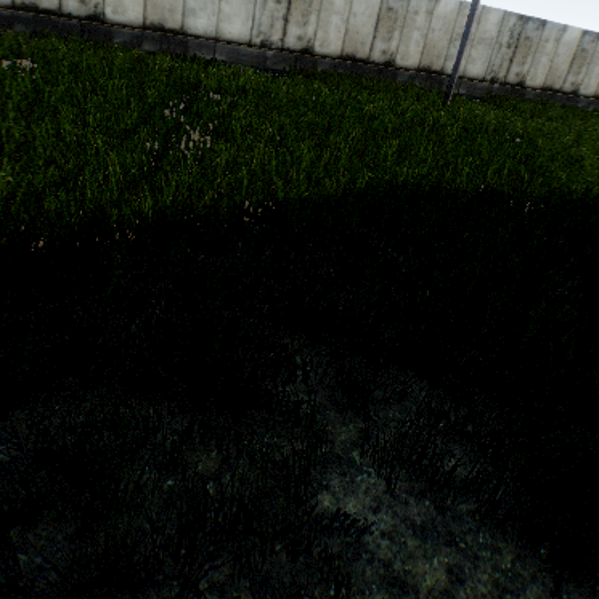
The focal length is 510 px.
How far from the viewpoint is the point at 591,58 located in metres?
23.6

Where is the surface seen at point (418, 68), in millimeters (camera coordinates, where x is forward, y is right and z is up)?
(20270, 4932, 9644)

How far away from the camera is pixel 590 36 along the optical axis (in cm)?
2277

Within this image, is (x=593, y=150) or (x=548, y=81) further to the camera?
(x=548, y=81)

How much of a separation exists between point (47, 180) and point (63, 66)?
6.71 metres

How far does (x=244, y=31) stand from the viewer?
16890mm

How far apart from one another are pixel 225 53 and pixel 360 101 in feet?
18.7

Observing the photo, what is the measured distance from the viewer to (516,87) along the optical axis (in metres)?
22.7

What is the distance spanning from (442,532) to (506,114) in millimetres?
16955

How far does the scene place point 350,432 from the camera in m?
3.75

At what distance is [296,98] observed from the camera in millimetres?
13123

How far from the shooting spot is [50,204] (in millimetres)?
5055

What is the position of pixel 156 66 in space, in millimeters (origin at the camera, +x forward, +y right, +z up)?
(12810, -3748, 6143)

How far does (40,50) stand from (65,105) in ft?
16.7

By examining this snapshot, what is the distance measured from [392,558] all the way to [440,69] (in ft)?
70.9

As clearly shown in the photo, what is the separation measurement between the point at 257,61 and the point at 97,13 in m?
5.47

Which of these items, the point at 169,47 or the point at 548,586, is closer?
the point at 548,586

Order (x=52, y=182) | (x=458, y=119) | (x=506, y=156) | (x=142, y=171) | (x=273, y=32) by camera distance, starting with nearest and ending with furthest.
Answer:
1. (x=52, y=182)
2. (x=142, y=171)
3. (x=506, y=156)
4. (x=458, y=119)
5. (x=273, y=32)

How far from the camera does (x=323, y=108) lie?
41.3ft

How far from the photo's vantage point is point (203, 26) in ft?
53.5

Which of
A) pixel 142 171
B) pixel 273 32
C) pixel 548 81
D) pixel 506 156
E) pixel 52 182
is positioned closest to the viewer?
pixel 52 182

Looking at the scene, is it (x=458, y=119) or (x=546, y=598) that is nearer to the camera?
(x=546, y=598)

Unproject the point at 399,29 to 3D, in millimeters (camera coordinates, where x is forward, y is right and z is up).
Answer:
(18994, 3912, 10629)
